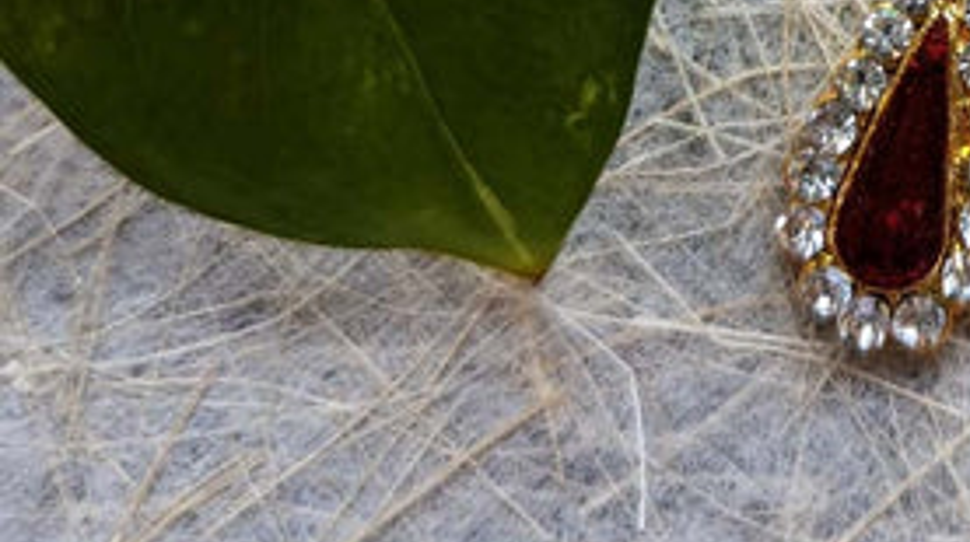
length (the red teardrop gemstone @ <901, 176>) = 14 mm
the red teardrop gemstone @ <901, 176> distance from viewpoint = 197 mm
line length the jewelry piece @ <912, 159> to the red teardrop gemstone @ <901, 176> = 1 mm
